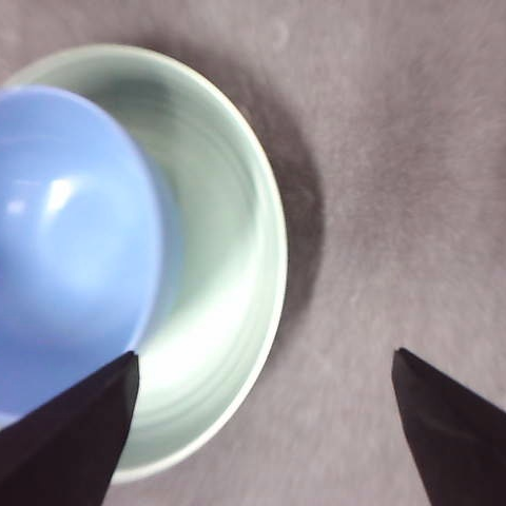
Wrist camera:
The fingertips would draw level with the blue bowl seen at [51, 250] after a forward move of 142 millimeters.
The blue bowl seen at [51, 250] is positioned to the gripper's left.
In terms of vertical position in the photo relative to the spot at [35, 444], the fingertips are further up.
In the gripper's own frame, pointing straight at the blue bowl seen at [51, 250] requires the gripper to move down.
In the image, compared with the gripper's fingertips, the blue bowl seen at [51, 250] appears higher.
